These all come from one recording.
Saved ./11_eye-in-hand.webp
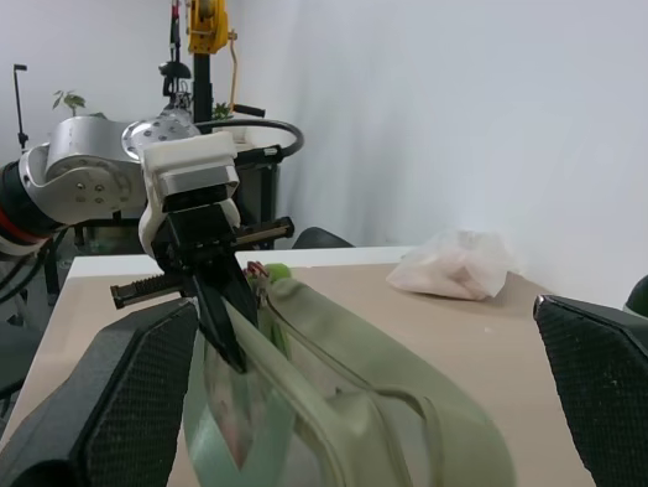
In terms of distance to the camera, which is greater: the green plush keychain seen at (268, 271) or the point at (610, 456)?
Farther: the green plush keychain seen at (268, 271)
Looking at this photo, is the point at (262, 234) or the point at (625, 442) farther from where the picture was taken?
It would be the point at (262, 234).
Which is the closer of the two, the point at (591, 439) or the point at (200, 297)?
The point at (591, 439) is nearer.
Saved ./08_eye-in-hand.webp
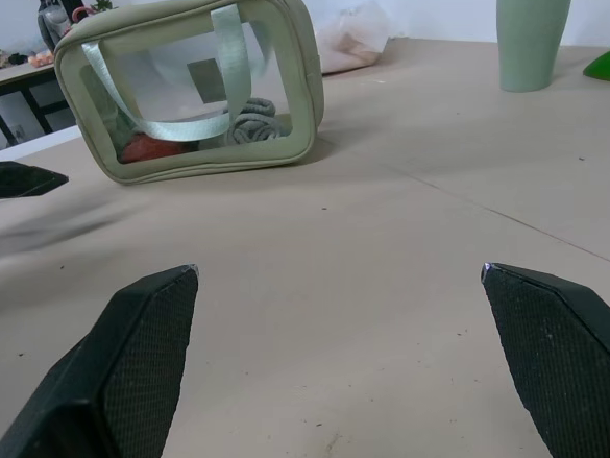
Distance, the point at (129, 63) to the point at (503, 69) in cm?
About 41 cm, straight-line.
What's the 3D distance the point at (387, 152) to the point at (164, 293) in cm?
~34 cm
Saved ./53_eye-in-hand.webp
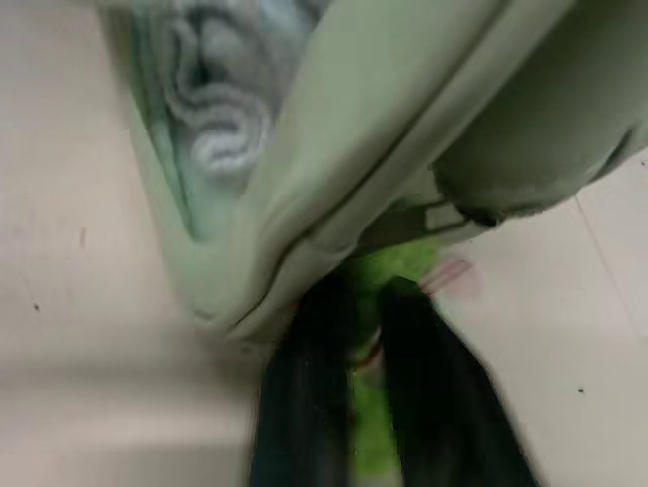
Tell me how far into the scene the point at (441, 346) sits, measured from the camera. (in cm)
Approximately 7 cm.
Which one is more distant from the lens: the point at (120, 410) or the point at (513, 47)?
I'd go with the point at (120, 410).
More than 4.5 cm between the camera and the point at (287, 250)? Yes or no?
yes
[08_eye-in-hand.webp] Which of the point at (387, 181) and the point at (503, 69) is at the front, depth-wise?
The point at (387, 181) sits closer.
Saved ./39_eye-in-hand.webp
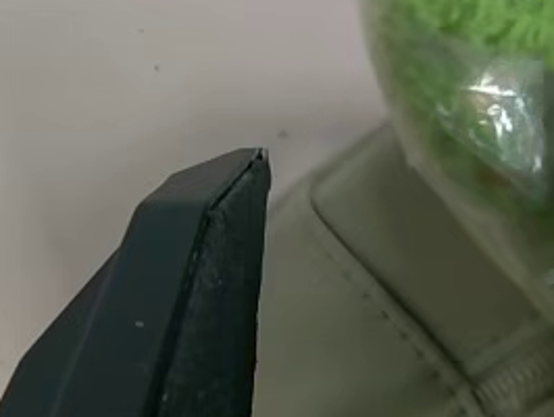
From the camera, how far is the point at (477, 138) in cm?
Approximately 10 cm.
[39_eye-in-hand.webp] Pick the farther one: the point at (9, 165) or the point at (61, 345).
The point at (9, 165) is further away.
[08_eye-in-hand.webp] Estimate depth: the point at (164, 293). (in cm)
It's about 8 cm away.
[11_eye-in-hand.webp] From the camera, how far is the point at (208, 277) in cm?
Roughly 28 cm from the viewpoint.
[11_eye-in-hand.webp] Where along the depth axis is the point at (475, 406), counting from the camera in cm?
Roughly 19 cm from the viewpoint.
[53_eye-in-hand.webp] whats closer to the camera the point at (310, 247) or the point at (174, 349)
It's the point at (310, 247).
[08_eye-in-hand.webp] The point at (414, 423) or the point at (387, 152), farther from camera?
The farther one is the point at (387, 152).
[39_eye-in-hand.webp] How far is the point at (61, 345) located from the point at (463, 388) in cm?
The distance is about 8 cm.
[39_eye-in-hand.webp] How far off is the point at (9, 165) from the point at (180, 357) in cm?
Looks like 15 cm.
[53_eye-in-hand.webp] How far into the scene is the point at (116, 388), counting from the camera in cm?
10 cm, roughly.
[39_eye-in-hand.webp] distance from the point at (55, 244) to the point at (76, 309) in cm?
I get 13 cm.
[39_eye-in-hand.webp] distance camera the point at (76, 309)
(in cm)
About 7 cm from the camera.
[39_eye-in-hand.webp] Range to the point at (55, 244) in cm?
About 20 cm.
